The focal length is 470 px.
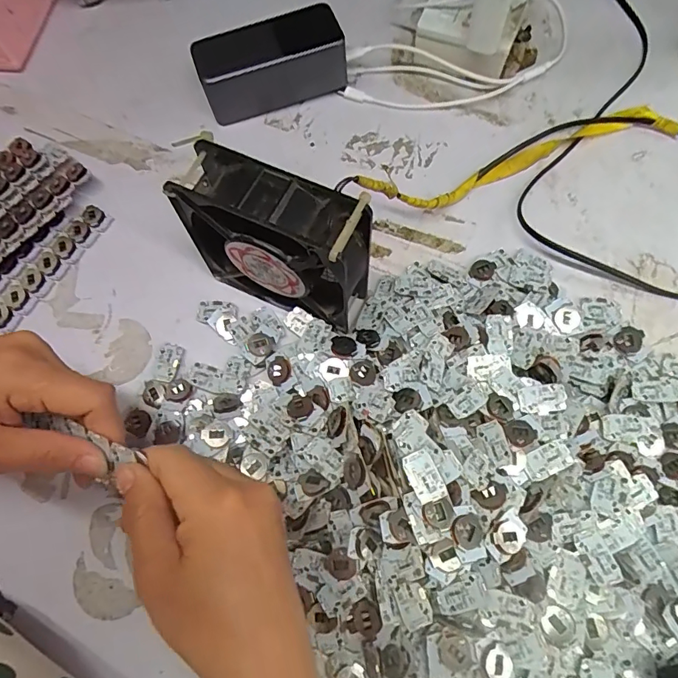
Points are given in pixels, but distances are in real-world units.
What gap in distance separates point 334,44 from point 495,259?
228 mm

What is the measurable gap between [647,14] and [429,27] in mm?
231

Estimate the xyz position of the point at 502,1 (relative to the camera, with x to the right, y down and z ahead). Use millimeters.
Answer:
(126, -261, 360)

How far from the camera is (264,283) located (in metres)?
0.335

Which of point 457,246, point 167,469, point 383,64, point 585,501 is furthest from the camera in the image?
point 383,64

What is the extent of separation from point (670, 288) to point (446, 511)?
0.852ft

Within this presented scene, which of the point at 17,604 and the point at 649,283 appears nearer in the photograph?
the point at 17,604

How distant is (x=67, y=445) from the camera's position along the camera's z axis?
0.805 ft

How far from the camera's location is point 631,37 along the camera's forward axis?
44.7 centimetres

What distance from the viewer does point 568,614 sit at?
268 mm

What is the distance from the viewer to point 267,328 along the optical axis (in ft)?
1.172

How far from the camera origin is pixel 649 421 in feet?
1.028

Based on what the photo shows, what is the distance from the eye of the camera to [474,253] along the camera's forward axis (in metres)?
0.380

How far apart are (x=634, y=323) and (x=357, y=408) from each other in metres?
0.225

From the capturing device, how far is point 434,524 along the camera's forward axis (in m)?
0.270

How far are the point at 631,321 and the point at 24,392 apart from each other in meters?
0.401

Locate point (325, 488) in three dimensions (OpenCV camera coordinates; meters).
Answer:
(-0.009, 0.095, 0.297)

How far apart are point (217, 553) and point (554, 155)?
408mm

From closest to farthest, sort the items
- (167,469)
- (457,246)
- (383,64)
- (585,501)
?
(167,469) < (585,501) < (457,246) < (383,64)

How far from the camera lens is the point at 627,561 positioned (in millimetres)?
292

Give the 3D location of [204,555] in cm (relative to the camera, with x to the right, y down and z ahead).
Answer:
(-6.0, 9.6, 20.7)

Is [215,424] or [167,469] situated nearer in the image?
[167,469]

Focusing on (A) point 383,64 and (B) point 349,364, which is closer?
(B) point 349,364
